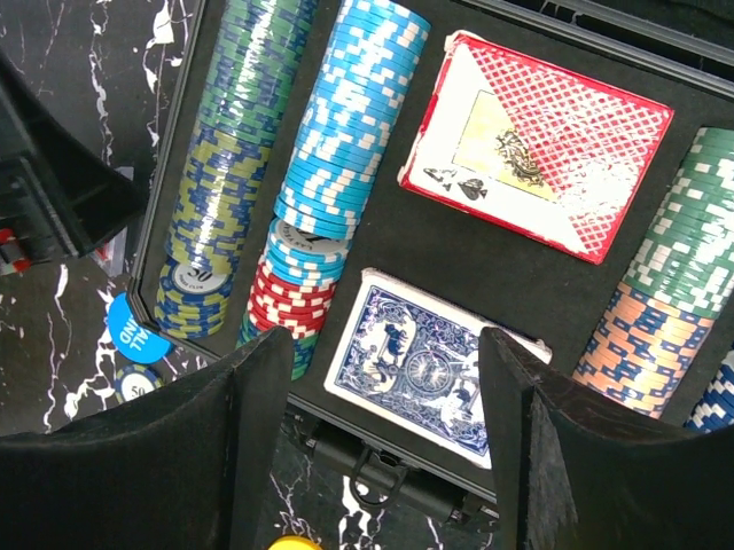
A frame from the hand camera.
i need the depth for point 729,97 approximately 0.176 meters
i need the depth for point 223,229 approximately 0.241 meters
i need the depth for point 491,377 approximately 0.124 meters
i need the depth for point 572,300 approximately 0.206 meters
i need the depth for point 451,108 approximately 0.200 meters
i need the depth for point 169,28 approximately 0.298 meters
